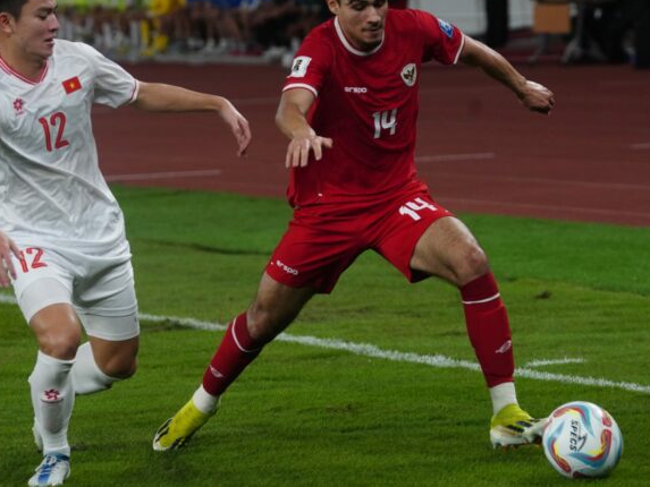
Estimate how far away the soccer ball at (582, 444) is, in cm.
621.5
